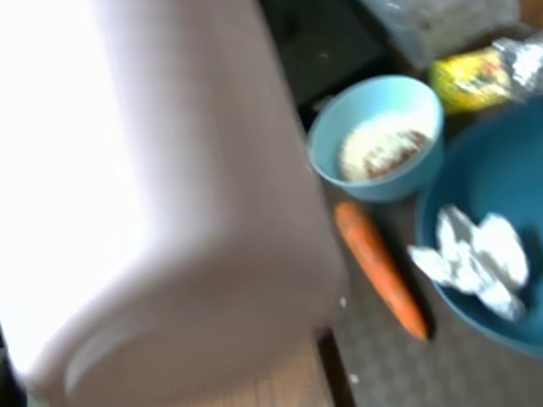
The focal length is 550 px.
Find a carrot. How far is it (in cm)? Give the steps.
Position in the image: (360, 233)
Opposite edges: (341, 204), (425, 340)
Size in the image = sqrt((425 - 341)**2 + (340 - 204)**2) = 160 px
Real size ~ 13.0 cm
Distance = focal length * real size / size in the image = 550 * 13.0 / 160 = 44.7 cm
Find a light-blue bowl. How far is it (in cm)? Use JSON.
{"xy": [386, 94], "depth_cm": 50.7}
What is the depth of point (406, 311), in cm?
40.2
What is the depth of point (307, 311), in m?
0.110
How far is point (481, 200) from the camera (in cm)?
43.0
